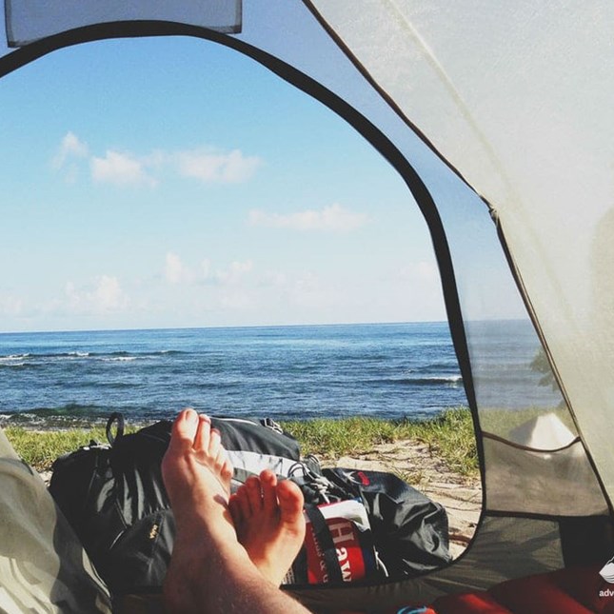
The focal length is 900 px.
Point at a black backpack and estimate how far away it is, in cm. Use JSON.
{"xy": [147, 520], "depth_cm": 150.6}
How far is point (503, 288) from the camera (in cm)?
148.6
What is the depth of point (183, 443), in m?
1.507
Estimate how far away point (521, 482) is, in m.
1.511
